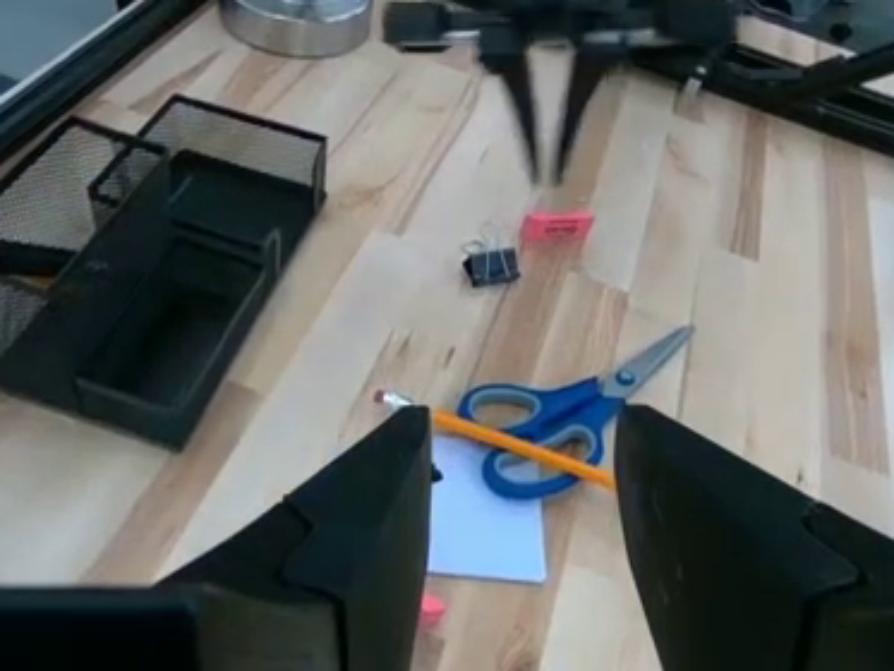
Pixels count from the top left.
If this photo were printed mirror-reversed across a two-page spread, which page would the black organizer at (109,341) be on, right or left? Right.
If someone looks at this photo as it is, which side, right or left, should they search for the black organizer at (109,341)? Left.
